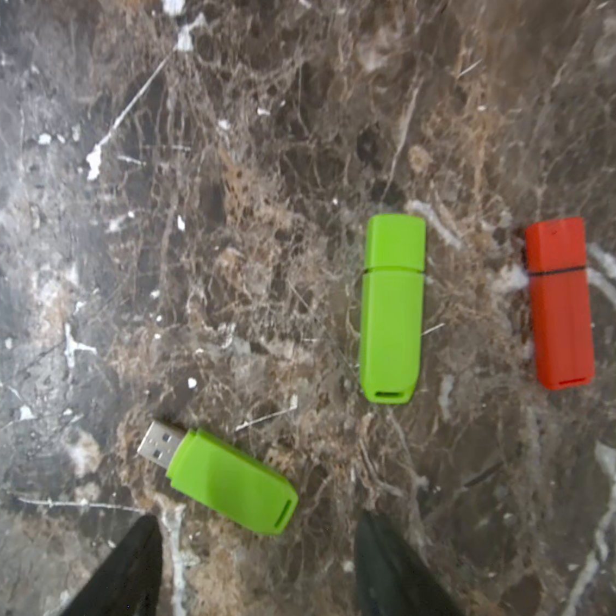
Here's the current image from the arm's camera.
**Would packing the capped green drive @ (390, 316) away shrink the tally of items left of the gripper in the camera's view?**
no

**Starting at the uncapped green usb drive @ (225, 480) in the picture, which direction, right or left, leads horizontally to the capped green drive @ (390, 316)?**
right

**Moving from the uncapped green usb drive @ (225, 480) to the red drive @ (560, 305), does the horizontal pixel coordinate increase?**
yes

